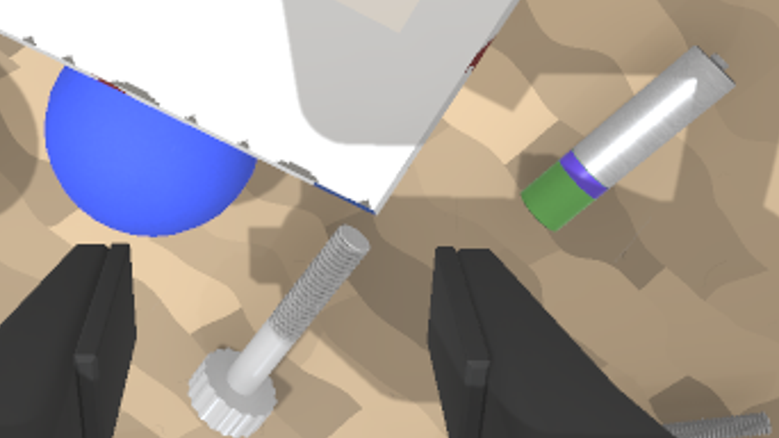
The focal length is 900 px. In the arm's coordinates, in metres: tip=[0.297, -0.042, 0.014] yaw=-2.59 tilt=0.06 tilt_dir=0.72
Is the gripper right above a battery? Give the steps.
Battery: pixel (627, 138)
Where the gripper would land: (306, 59)
Error right in the picture ≈ 0.061 m
Error up in the picture ≈ -0.011 m
Picture right, in the arm's axes = (cos(yaw), sin(yaw)) = (cos(-2.59), sin(-2.59)) = (-0.852, -0.524)
Picture up, in the arm's axes = (-sin(yaw), cos(yaw)) = (0.524, -0.852)
Move = error right × picture right + error up × picture up = 0.061 × (-0.852, -0.524) + (-0.011) × (0.524, -0.852) = (-0.058, -0.023) m
Goal = tip + move = (0.297, -0.042) + (-0.058, -0.023) = (0.239, -0.065) m
Distance to move = √((-0.058)² + (-0.023)²) = 0.062 m
Lined up (within 0.02 m)? 0.062 ≥ 0.02, so no
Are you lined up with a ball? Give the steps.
Ball: pixel (137, 160)
Where the gripper would land: (306, 59)
Error right in the picture ≈ -0.025 m
Error up in the picture ≈ -0.003 m
Picture right, in the arm's axes = (cos(yaw), sin(yaw)) = (cos(-2.59), sin(-2.59)) = (-0.852, -0.524)
Picture up, in the arm's axes = (-sin(yaw), cos(yaw)) = (0.524, -0.852)
Move = error right × picture right + error up × picture up = -0.025 × (-0.852, -0.524) + (-0.003) × (0.524, -0.852) = (0.020, 0.016) m
Goal = tip + move = (0.297, -0.042) + (0.020, 0.016) = (0.317, -0.026) m
Distance to move = √(0.020² + 0.016²) = 0.026 m
Lined up (within 0.02 m)? 0.026 ≥ 0.02, so no
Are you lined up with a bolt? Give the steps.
Bolt: pixel (240, 382)
Where the gripper would land: (306, 59)
Error right in the picture ≈ -0.013 m
Error up in the picture ≈ -0.072 m
Picture right, in the arm's axes = (cos(yaw), sin(yaw)) = (cos(-2.59), sin(-2.59)) = (-0.852, -0.524)
Picture up, in the arm's axes = (-sin(yaw), cos(yaw)) = (0.524, -0.852)
Move = error right × picture right + error up × picture up = -0.013 × (-0.852, -0.524) + (-0.072) × (0.524, -0.852) = (-0.027, 0.068) m
Goal = tip + move = (0.297, -0.042) + (-0.027, 0.068) = (0.270, 0.026) m
Distance to move = √((-0.027)² + 0.068²) = 0.073 m
Lined up (within 0.02 m)? 0.073 ≥ 0.02, so no
